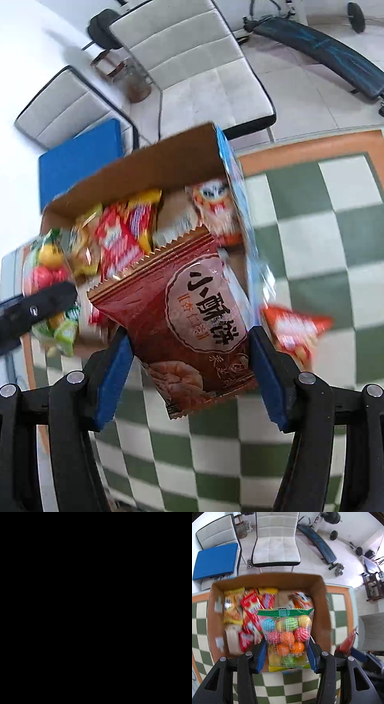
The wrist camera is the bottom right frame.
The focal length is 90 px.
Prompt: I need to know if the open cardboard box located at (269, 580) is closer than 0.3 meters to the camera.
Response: Yep.

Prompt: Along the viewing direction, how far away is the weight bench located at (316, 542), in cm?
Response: 109.9 centimeters.

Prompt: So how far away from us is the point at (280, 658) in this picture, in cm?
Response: 9.8 centimeters.

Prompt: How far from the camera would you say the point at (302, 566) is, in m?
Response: 1.165 meters.

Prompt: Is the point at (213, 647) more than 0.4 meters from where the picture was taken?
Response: Nope.

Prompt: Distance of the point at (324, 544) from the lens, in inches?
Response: 44.7 inches.

